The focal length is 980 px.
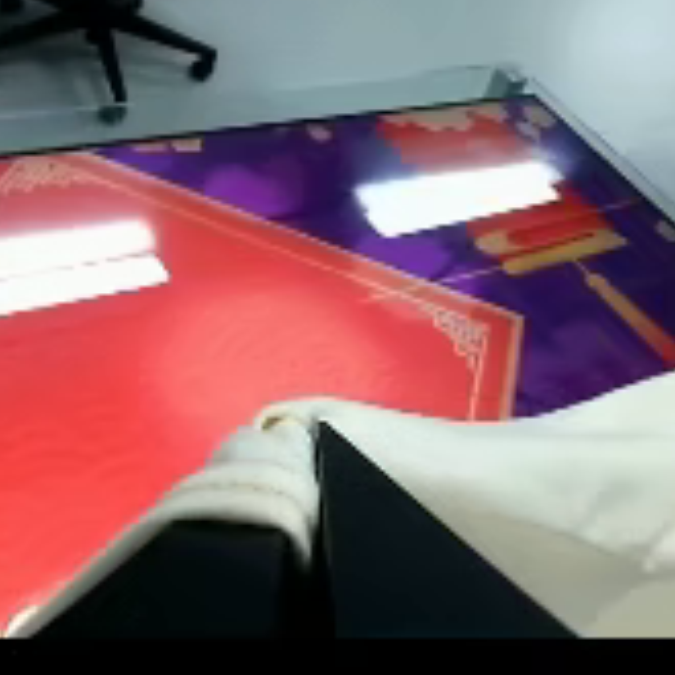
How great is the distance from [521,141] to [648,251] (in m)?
0.235

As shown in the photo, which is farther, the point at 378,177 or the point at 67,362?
the point at 378,177

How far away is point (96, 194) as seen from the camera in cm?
103.5

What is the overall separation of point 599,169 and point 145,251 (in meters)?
0.660

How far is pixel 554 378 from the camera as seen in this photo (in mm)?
1022

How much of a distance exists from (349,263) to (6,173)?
1.234ft

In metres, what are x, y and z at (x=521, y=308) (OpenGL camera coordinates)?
(0.202, 0.032, -1.086)

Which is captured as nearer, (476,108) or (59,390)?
(59,390)

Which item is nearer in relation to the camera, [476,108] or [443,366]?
[443,366]

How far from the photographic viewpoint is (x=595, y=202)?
4.178ft

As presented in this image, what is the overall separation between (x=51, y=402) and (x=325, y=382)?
0.253 meters

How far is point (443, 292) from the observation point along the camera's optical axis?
1.070m

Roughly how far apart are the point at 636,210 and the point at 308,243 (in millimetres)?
477

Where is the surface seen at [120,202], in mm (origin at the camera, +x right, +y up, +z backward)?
(-230, 144, -1035)

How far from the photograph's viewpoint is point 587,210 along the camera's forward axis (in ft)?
4.124

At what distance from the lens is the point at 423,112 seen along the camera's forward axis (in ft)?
4.328

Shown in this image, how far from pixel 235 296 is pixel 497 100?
0.602 metres

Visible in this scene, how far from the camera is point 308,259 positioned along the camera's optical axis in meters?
1.049

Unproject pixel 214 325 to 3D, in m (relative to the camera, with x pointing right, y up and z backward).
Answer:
(-0.118, 0.012, -0.946)

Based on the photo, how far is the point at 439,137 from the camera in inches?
50.67

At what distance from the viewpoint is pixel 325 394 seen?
92.0 cm
